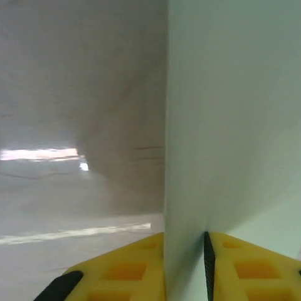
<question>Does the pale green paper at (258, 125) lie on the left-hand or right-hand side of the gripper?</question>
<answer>Confirmed: right.</answer>
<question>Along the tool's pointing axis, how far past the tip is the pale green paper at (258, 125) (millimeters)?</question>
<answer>That'd be 21mm.</answer>
